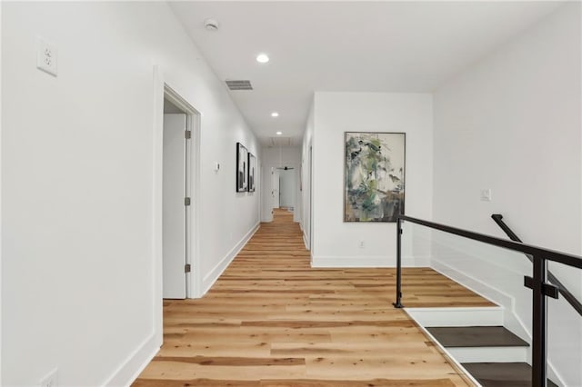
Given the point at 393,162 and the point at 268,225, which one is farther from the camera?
the point at 268,225

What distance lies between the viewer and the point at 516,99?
2834 mm

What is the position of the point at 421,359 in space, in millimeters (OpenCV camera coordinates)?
(954, 1213, 2082)

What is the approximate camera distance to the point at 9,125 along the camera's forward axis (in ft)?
3.34

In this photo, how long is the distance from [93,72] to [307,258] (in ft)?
13.8

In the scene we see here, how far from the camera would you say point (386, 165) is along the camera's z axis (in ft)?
14.5

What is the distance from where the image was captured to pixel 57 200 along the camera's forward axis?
1232 millimetres

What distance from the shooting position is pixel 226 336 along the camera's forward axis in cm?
236

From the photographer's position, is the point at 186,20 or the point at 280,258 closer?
the point at 186,20

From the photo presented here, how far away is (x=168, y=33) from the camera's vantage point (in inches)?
90.9

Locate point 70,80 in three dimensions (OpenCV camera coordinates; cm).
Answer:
(-100, -52, 130)

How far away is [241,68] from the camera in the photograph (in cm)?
352

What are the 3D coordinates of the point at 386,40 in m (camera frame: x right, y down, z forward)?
(0.96, -1.53, 2.85)

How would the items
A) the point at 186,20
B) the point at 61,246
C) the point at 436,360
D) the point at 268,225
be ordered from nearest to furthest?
the point at 61,246, the point at 436,360, the point at 186,20, the point at 268,225

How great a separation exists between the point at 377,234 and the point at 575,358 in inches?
111

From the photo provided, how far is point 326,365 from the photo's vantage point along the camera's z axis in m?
1.99

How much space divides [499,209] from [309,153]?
3.25 m

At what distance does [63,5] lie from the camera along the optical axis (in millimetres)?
1258

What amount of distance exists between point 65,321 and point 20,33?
1200 millimetres

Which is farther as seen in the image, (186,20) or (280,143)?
(280,143)

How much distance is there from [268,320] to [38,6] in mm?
2582

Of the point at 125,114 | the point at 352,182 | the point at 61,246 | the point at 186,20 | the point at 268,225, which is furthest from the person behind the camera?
the point at 268,225

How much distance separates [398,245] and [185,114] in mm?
2707
